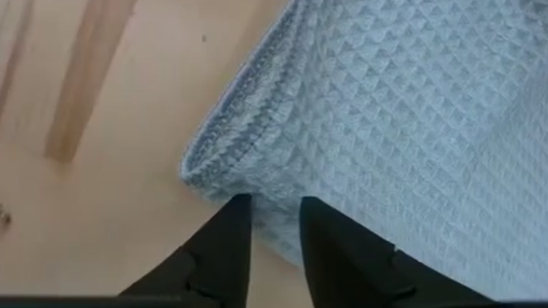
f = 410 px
### Find the difference in distance from the camera, pixel 443,158 versus pixel 86,51.
around 78 mm

### So how much further back is pixel 435,71 than pixel 46,277, then?
around 67 mm

### Guess how far pixel 21,151 is from the lens.
around 86 mm

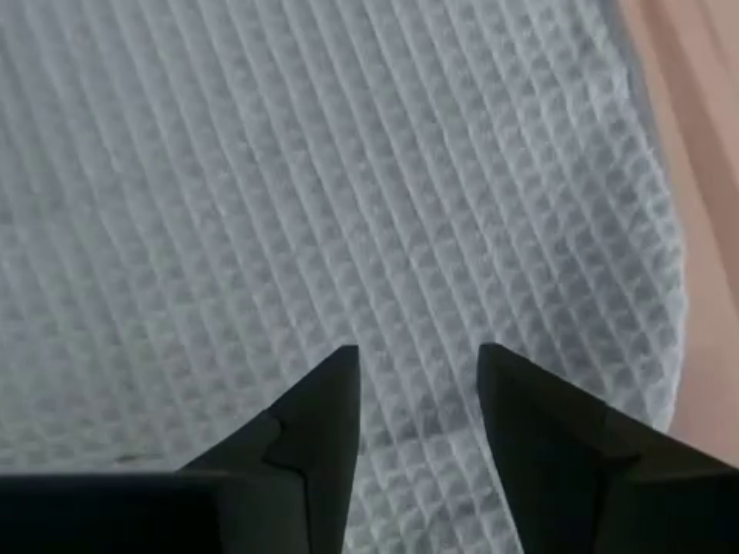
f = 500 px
### Guess how far pixel 85,168 is from the lens.
around 144 mm

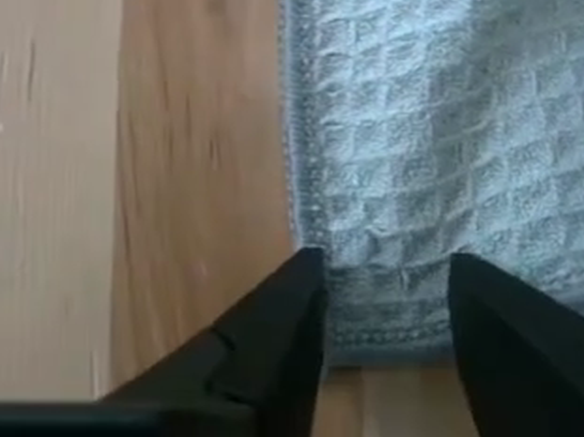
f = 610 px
### Guess how far pixel 107,98 is from the lens.
around 112 mm

